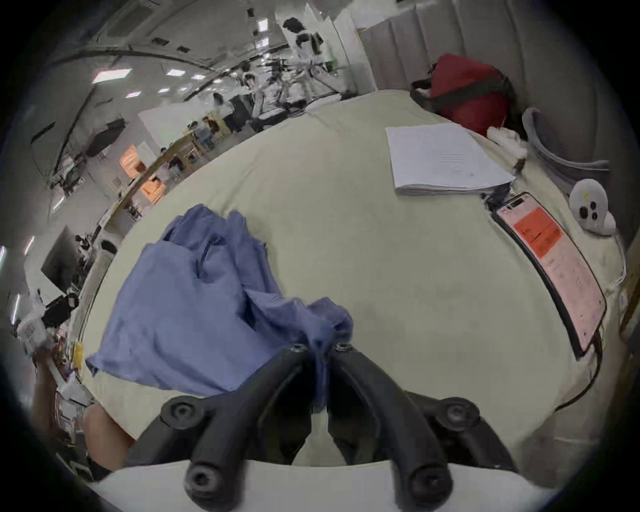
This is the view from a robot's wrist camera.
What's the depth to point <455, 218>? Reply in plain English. The distance between the lens and point <455, 218> is 14.9 cm.
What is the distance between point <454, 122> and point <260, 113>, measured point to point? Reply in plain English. A straight line from point <454, 122> to point <260, 113> would be 389.1 cm long.
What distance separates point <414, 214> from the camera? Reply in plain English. The camera is separated from point <414, 214> by 16.8 cm.
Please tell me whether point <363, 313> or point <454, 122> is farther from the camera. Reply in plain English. Between point <363, 313> and point <454, 122>, the more distant from the lens is point <454, 122>.
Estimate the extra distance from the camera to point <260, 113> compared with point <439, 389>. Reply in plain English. The depth of point <260, 113> minus the depth of point <439, 389> comes out to 278.4 cm.
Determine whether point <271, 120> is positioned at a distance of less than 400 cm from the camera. yes
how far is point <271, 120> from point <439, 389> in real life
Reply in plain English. Taking depth into account, point <439, 389> and point <271, 120> are 391.7 cm apart.
